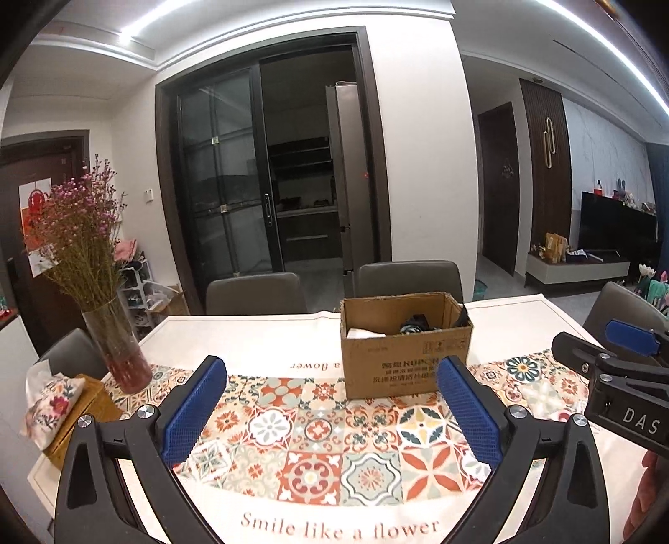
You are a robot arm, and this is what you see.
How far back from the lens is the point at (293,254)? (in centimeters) 367.2 cm
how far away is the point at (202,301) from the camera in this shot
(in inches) 77.4 in
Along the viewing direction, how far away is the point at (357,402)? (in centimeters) 46.6 cm
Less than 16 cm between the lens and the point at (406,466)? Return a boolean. false
